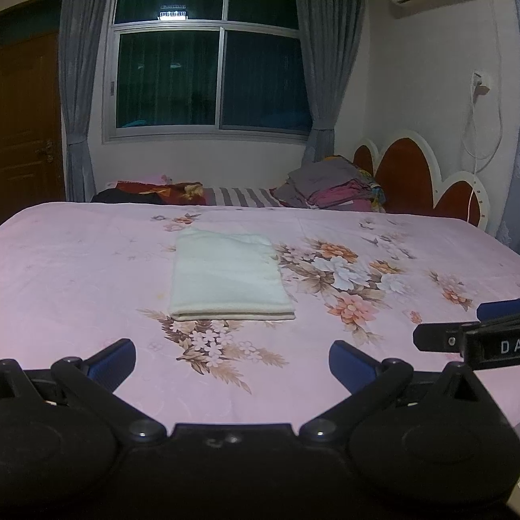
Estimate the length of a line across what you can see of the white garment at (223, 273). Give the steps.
True size ≈ 17.7 cm
Opposite edges: (173, 274), (280, 273)
Apparent size = √((280 − 173)² + (274 − 273)²) = 107 px
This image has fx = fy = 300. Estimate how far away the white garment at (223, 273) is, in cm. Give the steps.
Distance from the camera = focal length × true size ÷ apparent size = 300 × 17.7 ÷ 107 = 49.6 cm
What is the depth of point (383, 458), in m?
0.046
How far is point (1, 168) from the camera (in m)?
1.822
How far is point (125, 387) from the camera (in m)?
0.300
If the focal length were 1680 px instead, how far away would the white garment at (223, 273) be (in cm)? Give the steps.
Distance from the camera = focal length × true size ÷ apparent size = 1680 × 17.7 ÷ 107 = 277.9 cm
